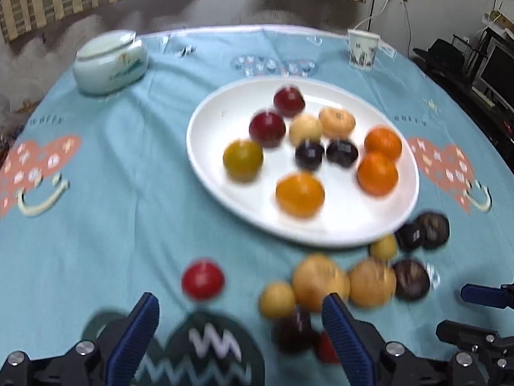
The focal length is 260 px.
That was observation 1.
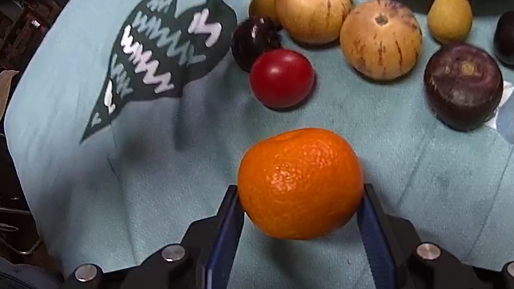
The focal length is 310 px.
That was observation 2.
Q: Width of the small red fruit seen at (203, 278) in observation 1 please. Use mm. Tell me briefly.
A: I'd say 30 mm.
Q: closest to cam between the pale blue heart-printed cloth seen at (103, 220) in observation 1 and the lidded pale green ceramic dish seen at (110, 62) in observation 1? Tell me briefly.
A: The pale blue heart-printed cloth is the nearer one.
